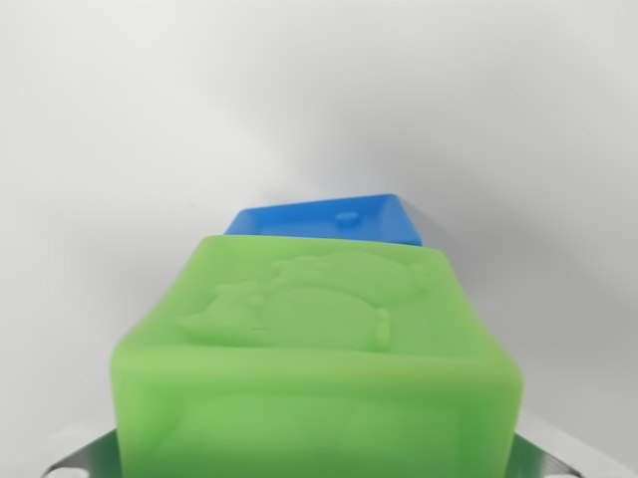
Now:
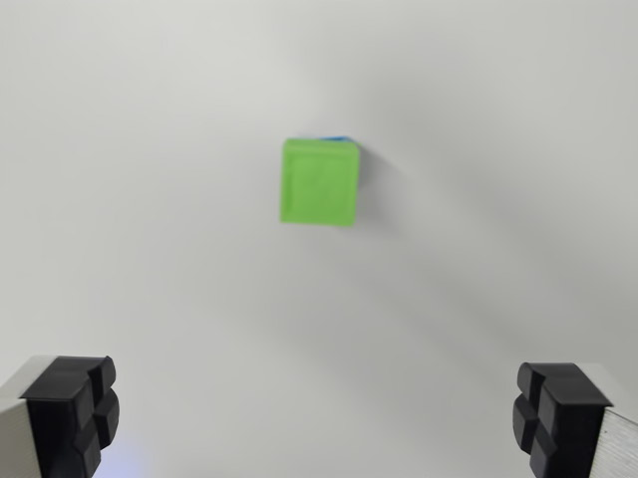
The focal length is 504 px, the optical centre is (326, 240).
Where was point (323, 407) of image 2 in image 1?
out of view
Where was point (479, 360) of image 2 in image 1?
out of view
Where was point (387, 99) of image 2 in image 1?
[505, 94]
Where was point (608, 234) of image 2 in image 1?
out of view
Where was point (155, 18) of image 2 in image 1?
out of view
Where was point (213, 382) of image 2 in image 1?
out of view
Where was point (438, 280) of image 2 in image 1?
out of view
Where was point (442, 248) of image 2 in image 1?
[618, 456]
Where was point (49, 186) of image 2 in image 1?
out of view
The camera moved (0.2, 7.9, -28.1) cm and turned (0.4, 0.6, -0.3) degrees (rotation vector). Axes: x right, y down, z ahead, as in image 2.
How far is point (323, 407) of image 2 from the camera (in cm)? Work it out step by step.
Same point in image 1: out of view, so can't triangulate
Depth by eye ≈ 52.8 cm
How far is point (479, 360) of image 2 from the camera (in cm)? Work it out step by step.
Same point in image 1: out of view, so can't triangulate
Depth by eye ≈ 51.3 cm
